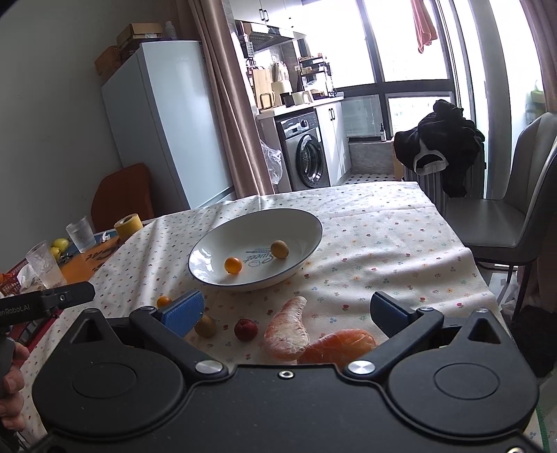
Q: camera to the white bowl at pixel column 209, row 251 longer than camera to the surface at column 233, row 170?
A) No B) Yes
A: A)
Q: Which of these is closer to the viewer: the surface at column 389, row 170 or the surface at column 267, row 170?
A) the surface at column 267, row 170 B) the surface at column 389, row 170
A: A)
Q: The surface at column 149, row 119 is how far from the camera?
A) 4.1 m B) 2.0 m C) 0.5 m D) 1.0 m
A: D)
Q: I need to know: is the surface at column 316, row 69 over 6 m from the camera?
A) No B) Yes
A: A)
